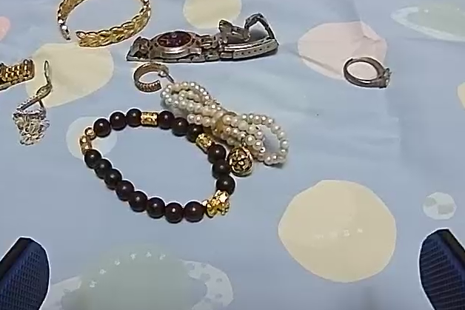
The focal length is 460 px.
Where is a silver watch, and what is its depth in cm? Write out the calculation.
Position in the image: (203, 45)
Edge pixels: (131, 60), (274, 32)
Span in the image = sqrt((274 - 131)^2 + (60 - 32)^2) = 146 px
Real span: about 7.9 cm
Depth = focal length * real span / span in the image = 460 * 7.9 / 146 = 24.9 cm
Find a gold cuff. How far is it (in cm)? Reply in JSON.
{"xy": [103, 12], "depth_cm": 26.6}
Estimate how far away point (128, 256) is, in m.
0.17
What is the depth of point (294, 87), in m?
0.22
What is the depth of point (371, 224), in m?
0.17
